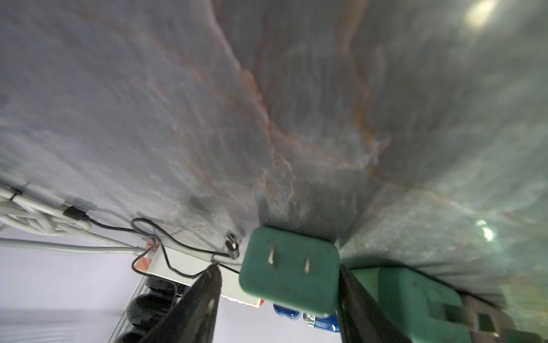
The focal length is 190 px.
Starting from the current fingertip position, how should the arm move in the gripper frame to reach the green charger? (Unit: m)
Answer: 0.007 m right, 0.016 m up, 0.006 m back
